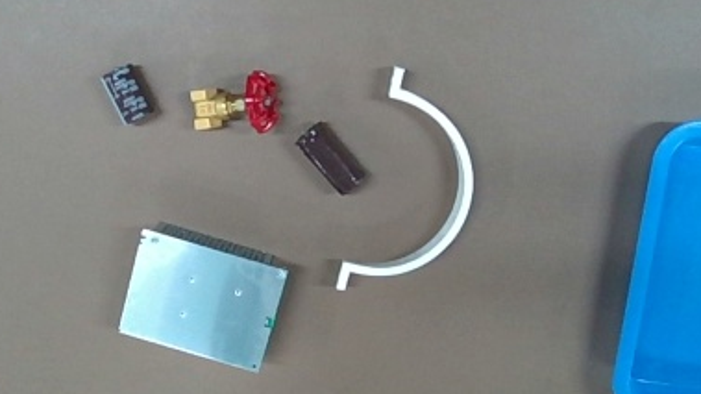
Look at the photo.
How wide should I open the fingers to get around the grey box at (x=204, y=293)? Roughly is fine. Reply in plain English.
About 13cm.
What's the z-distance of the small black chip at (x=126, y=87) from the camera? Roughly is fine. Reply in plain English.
62cm or so.
